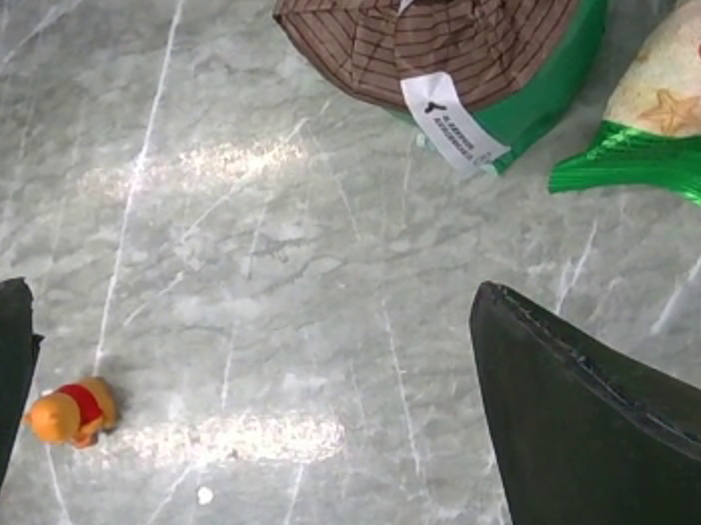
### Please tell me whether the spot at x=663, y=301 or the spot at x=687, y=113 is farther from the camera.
The spot at x=663, y=301.

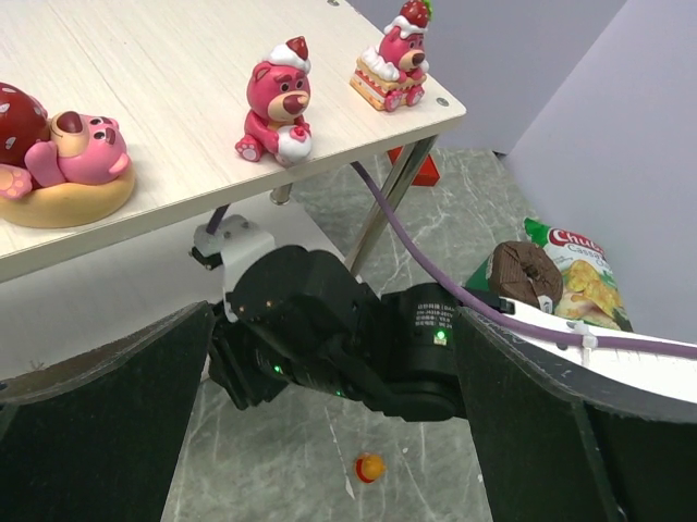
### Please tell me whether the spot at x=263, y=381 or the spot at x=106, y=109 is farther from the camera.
The spot at x=263, y=381.

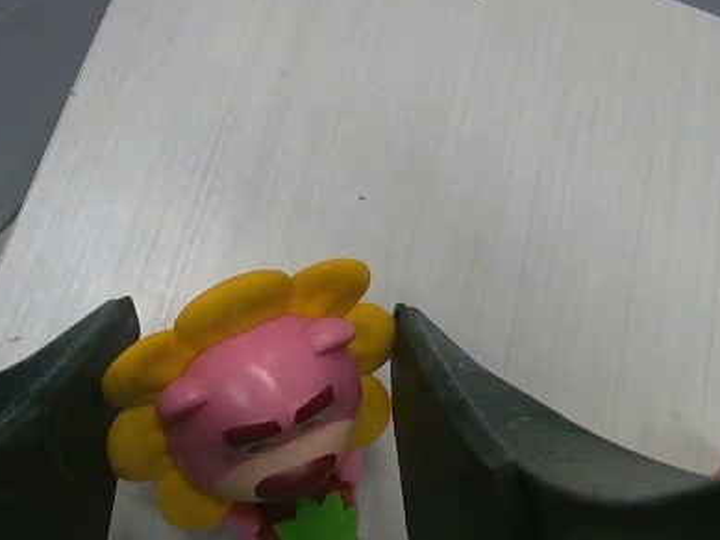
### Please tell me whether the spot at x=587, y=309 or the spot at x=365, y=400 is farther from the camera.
The spot at x=587, y=309.

